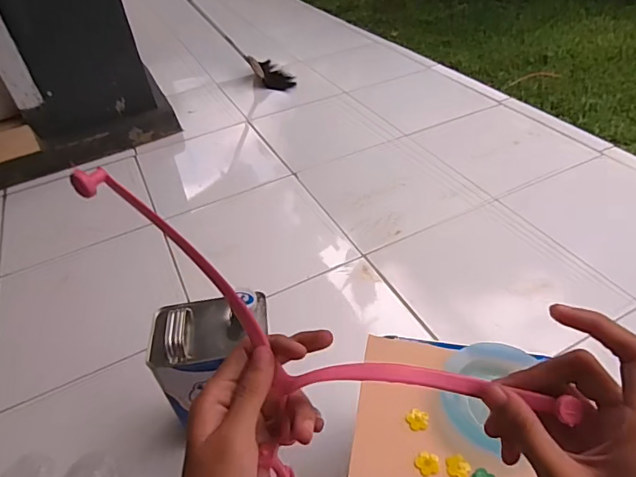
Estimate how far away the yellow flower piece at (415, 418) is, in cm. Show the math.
Opposite edges: (405, 420), (429, 420)
Physical size ≈ 2.7 cm
Apparent size = 429 − 405 = 24 px
Focal length ≈ 460 px
Distance from the camera = focal length × physical size ÷ apparent size = 460 × 2.7 ÷ 24 = 51.8 cm
